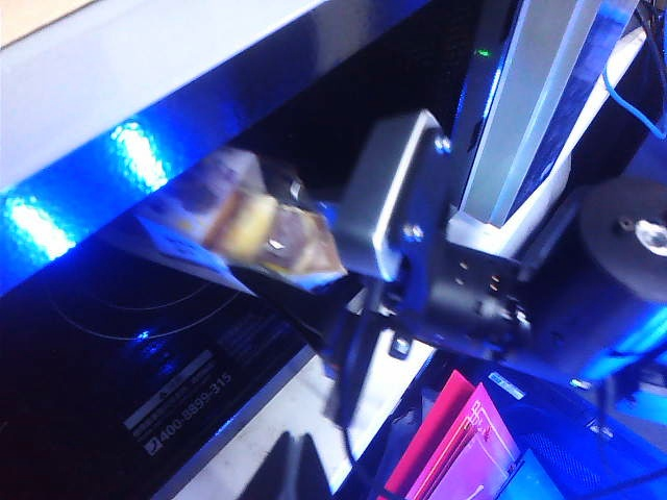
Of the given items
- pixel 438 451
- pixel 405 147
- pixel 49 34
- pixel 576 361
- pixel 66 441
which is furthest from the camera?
pixel 438 451

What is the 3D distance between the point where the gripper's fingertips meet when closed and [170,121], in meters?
0.081

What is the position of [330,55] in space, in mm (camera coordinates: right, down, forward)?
(-4, -62, 149)

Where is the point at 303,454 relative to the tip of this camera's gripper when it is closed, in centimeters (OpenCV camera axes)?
(0.2, -0.1, -1.0)

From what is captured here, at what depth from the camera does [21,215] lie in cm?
10.2

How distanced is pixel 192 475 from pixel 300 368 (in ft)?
0.297

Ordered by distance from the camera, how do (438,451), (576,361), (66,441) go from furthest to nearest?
(438,451)
(66,441)
(576,361)

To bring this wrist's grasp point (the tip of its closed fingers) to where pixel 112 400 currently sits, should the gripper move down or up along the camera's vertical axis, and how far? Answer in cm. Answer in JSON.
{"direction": "down", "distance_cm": 5.3}

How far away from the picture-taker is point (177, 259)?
289 millimetres

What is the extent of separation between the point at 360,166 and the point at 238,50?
0.241ft

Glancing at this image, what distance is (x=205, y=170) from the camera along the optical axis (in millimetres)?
263

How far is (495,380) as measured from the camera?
2.236ft

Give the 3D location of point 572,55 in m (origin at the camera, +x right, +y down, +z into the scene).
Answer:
(0.124, -0.105, 0.256)

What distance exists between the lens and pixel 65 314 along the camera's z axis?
31.9 centimetres

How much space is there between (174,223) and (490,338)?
17.8cm

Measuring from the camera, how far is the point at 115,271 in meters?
0.341

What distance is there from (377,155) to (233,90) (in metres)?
0.068

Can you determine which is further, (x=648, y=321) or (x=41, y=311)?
(x=41, y=311)

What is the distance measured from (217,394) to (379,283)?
0.429ft

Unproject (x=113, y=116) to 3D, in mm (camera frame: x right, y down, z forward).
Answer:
(-50, -30, 104)

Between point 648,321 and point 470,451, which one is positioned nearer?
point 648,321

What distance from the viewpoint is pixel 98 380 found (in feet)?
0.966

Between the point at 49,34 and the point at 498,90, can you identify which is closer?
the point at 49,34

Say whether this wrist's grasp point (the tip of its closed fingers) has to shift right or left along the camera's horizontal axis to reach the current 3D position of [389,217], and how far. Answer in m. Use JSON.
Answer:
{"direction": "right", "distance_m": 0.026}

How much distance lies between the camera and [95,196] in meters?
0.115

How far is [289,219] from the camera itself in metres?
0.263
